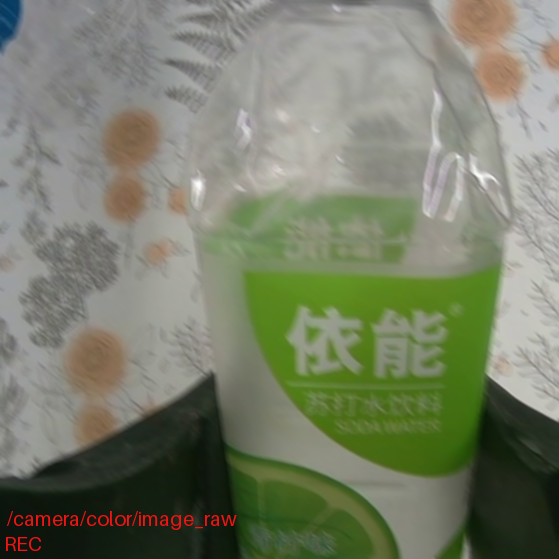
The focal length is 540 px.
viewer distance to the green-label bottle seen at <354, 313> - 0.086 m
